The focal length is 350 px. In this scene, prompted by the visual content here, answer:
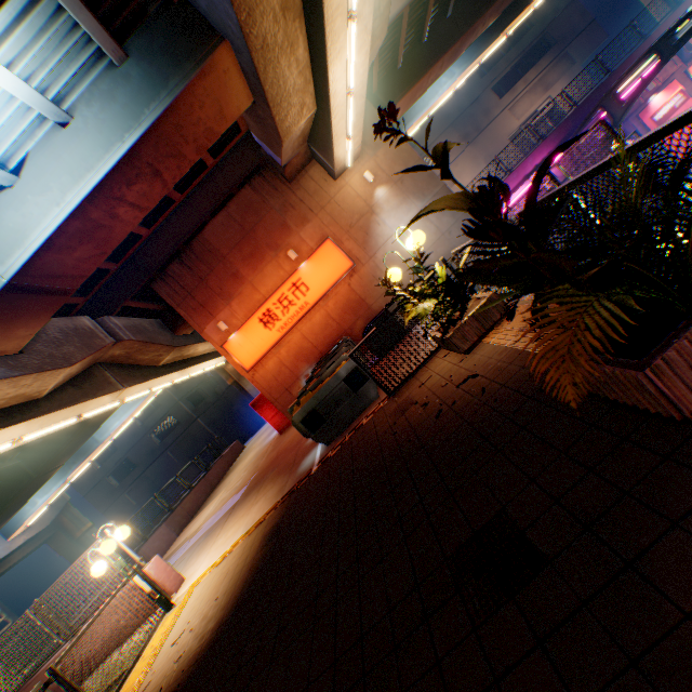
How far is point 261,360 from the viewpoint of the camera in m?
15.6

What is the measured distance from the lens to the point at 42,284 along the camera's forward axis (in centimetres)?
860

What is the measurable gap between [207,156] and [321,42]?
6.27m

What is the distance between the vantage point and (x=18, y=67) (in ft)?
20.6

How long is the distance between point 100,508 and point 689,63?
63834 mm

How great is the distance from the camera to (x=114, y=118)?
24.4 feet

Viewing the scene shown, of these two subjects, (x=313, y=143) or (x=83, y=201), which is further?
(x=313, y=143)

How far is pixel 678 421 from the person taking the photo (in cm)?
203

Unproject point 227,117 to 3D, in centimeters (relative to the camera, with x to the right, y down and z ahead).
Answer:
(-310, -598, 905)

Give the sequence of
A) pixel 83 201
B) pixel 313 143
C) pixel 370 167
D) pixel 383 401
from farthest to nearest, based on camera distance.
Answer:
pixel 370 167 > pixel 313 143 > pixel 83 201 > pixel 383 401

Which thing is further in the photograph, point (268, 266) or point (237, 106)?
point (268, 266)

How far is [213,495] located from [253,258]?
40.8ft

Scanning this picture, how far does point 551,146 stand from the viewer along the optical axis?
62.1 ft

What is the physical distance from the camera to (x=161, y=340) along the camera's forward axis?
17.2 meters

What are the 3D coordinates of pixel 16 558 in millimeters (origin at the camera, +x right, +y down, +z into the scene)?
(-25142, 16225, 26422)

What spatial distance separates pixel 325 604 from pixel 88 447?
95.2ft

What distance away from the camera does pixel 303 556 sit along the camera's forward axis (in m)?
4.47

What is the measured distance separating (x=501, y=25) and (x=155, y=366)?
30.2 metres

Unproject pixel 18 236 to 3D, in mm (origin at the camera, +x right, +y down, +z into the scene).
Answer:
(-7223, -2424, 7641)

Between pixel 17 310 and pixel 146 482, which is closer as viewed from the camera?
pixel 17 310

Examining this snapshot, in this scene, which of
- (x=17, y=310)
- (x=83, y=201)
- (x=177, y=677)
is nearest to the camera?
(x=177, y=677)

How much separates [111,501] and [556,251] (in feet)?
175

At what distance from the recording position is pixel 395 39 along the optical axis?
1636 centimetres
